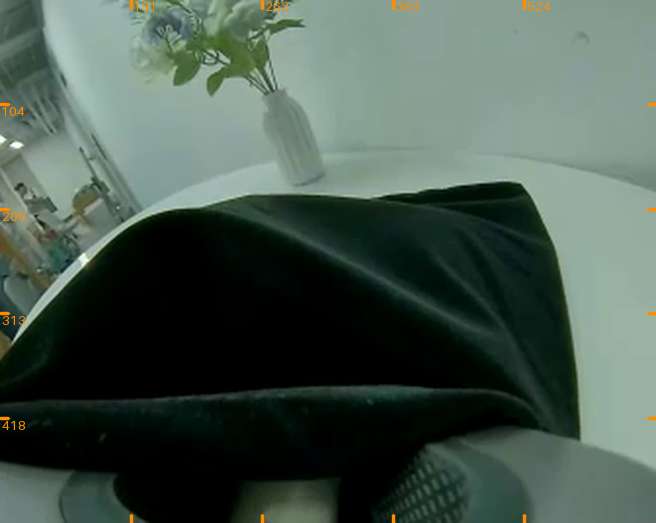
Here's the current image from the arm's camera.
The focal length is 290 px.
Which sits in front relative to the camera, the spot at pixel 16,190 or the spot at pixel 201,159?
The spot at pixel 201,159.
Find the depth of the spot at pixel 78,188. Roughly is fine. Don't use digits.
One hundred thirty-two inches.
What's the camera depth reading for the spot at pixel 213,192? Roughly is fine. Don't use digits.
Twenty inches.
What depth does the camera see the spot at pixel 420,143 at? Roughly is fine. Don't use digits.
Fifteen inches.
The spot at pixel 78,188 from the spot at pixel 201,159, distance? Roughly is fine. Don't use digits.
One hundred sixty-three inches.
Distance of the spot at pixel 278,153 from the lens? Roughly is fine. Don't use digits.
Fifteen inches.
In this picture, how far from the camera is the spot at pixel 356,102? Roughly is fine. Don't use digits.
Fifteen inches.
